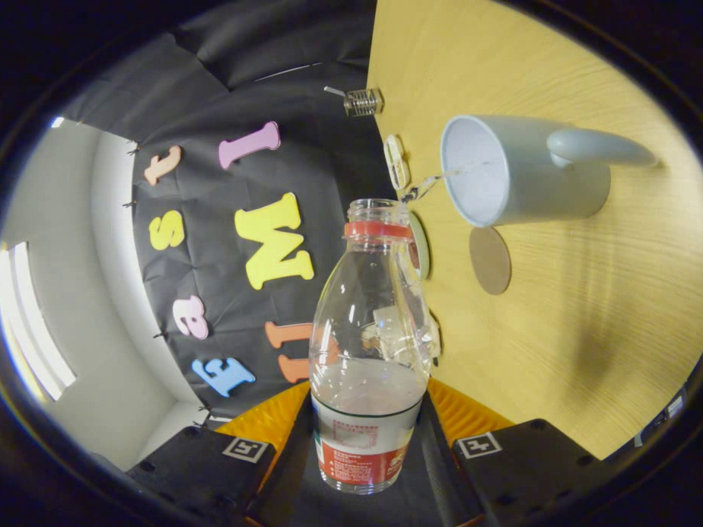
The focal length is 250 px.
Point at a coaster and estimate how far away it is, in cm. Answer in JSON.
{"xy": [488, 249], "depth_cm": 27.0}
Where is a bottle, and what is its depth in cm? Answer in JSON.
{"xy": [367, 348], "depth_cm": 10.1}
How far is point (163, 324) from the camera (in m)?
1.047
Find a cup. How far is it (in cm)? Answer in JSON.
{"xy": [526, 169], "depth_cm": 8.7}
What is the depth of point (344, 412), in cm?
10.0
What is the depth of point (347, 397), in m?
0.100
